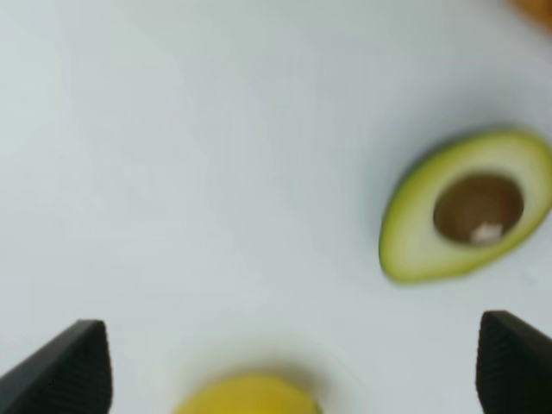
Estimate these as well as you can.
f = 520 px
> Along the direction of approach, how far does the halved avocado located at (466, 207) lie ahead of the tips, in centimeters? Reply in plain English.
In the gripper's forward direction, the gap from the tips to the halved avocado located at (466, 207) measures 10.9 centimeters.
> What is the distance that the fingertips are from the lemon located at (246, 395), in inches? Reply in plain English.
The distance separating the lemon located at (246, 395) from the fingertips is 6.4 inches.
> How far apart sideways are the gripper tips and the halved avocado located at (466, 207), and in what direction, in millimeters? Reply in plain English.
To be in line with the halved avocado located at (466, 207), the fingertips should slide 78 millimeters right.
